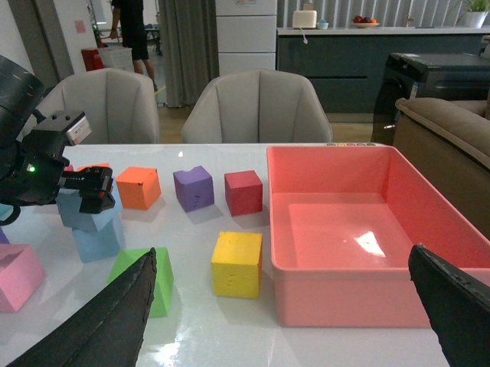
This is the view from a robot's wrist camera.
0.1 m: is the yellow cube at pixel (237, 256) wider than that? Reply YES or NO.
NO.
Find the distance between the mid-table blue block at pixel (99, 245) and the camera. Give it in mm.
458
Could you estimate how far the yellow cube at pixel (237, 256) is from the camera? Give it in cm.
38.3
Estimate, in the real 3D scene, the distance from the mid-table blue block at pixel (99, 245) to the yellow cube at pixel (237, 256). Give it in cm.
22.3
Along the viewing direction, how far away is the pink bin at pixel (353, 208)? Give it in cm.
58.0
